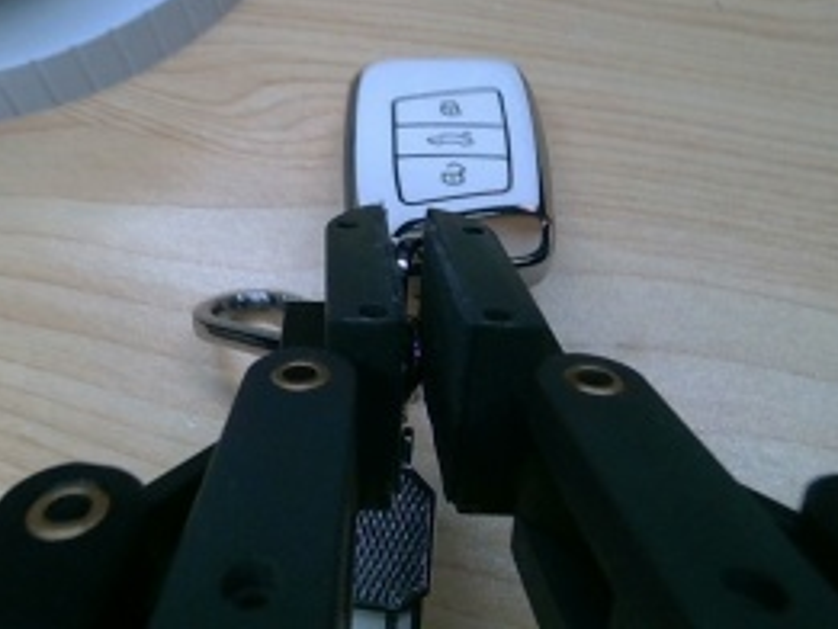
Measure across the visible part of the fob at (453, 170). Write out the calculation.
Physical size ≈ 4.1 cm
Edges: (348, 170), (544, 170)
Size in pixels = 544 − 348 = 196 px
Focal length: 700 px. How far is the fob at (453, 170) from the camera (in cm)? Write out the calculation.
Distance = focal length × physical size ÷ size in pixels = 700 × 4.1 ÷ 196 = 14.6 cm
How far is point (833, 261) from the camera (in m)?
0.140
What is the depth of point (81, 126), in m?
0.176
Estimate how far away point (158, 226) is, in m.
0.158
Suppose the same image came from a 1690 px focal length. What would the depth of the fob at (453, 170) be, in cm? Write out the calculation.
Distance = focal length × physical size ÷ size in pixels = 1690 × 4.1 ÷ 196 = 35.4 cm
